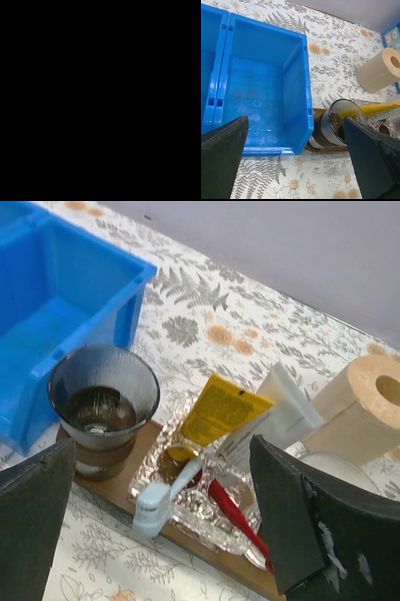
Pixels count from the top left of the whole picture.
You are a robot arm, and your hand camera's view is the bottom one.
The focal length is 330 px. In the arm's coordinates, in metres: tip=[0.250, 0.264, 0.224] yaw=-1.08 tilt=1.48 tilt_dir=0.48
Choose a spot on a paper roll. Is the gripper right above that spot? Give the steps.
Paper roll: pixel (370, 397)
Going straight down, the gripper lands at: (147, 486)
Error right in the picture ~ 0.237 m
Error up in the picture ~ 0.134 m
Picture right, in the arm's axes = (cos(yaw), sin(yaw)) = (cos(-1.08), sin(-1.08)) = (0.471, -0.882)
Picture up, in the arm's axes = (-sin(yaw), cos(yaw)) = (0.882, 0.471)
Move = error right * picture right + error up * picture up = 0.237 * (0.471, -0.882) + 0.134 * (0.882, 0.471) = (0.230, -0.146) m
New position = tip + move = (0.250, 0.264) + (0.230, -0.146) = (0.480, 0.118) m
Length of the move = sqrt(0.230**2 + (-0.146)**2) = 0.272 m
Lined up (within 0.02 m)? 0.272 >= 0.02, so no
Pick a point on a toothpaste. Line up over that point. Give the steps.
Toothpaste: pixel (218, 409)
Going straight down, the gripper lands at: (147, 486)
Error right in the picture ~ 0.049 m
Error up in the picture ~ 0.061 m
Picture right, in the arm's axes = (cos(yaw), sin(yaw)) = (cos(-1.08), sin(-1.08)) = (0.471, -0.882)
Picture up, in the arm's axes = (-sin(yaw), cos(yaw)) = (0.882, 0.471)
Move = error right * picture right + error up * picture up = 0.049 * (0.471, -0.882) + 0.061 * (0.882, 0.471) = (0.077, -0.014) m
New position = tip + move = (0.250, 0.264) + (0.077, -0.014) = (0.327, 0.250) m
Length of the move = sqrt(0.077**2 + (-0.014)**2) = 0.078 m
Already lined up (within 0.02 m)? 0.078 >= 0.02, so no
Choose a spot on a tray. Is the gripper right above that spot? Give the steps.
Tray: pixel (118, 486)
Going straight down, the gripper lands at: (147, 486)
Error right in the picture ~ -0.013 m
Error up in the picture ~ 0.046 m
Picture right, in the arm's axes = (cos(yaw), sin(yaw)) = (cos(-1.08), sin(-1.08)) = (0.471, -0.882)
Picture up, in the arm's axes = (-sin(yaw), cos(yaw)) = (0.882, 0.471)
Move = error right * picture right + error up * picture up = -0.013 * (0.471, -0.882) + 0.046 * (0.882, 0.471) = (0.034, 0.033) m
New position = tip + move = (0.250, 0.264) + (0.034, 0.033) = (0.284, 0.297) m
Length of the move = sqrt(0.034**2 + 0.033**2) = 0.047 m
Lined up (within 0.02 m)? 0.047 >= 0.02, so no
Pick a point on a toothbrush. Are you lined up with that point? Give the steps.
Toothbrush: pixel (230, 516)
Going straight down, the gripper lands at: (147, 486)
Error right in the picture ~ 0.067 m
Error up in the picture ~ 0.000 m
Picture right, in the arm's axes = (cos(yaw), sin(yaw)) = (cos(-1.08), sin(-1.08)) = (0.471, -0.882)
Picture up, in the arm's axes = (-sin(yaw), cos(yaw)) = (0.882, 0.471)
Move = error right * picture right + error up * picture up = 0.067 * (0.471, -0.882) + 0.000 * (0.882, 0.471) = (0.032, -0.059) m
New position = tip + move = (0.250, 0.264) + (0.032, -0.059) = (0.282, 0.205) m
Length of the move = sqrt(0.032**2 + (-0.059)**2) = 0.067 m
Lined up (within 0.02 m)? 0.067 >= 0.02, so no
